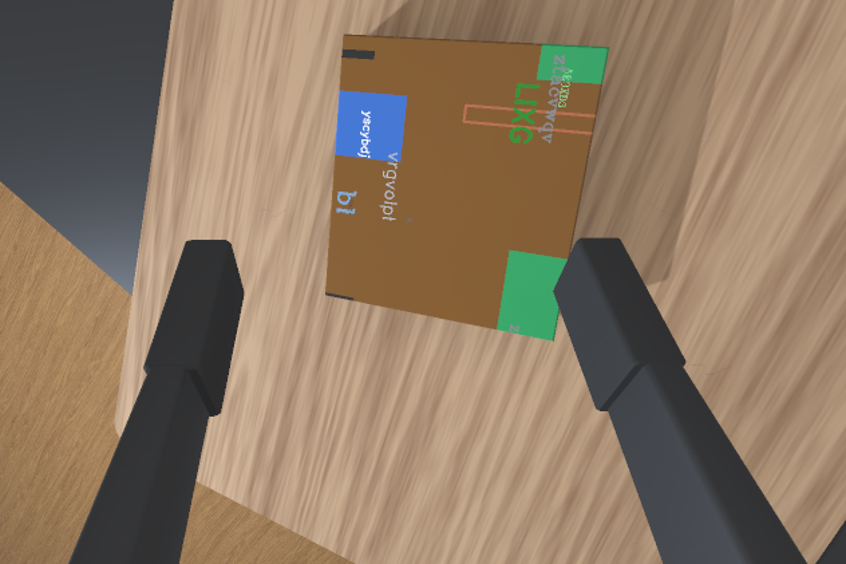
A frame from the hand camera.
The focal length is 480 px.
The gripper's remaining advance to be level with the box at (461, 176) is 97 millimetres.
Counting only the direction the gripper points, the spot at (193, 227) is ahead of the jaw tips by 138 millimetres.
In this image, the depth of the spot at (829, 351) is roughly 208 millimetres.
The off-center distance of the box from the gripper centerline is 36 millimetres to the right.
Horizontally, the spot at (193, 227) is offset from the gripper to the left.
